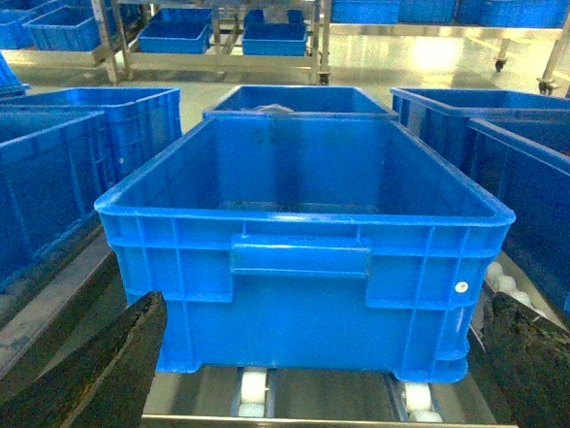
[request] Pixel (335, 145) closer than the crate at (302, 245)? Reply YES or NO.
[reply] NO
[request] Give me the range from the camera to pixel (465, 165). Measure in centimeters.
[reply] 69.2 centimeters
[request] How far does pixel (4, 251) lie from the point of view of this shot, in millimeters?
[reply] 473 millimeters
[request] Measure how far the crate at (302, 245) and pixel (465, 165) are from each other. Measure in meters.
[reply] 0.529 meters
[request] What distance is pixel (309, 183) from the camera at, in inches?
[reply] 27.8 inches
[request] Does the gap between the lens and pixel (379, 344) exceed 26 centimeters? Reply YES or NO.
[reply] YES
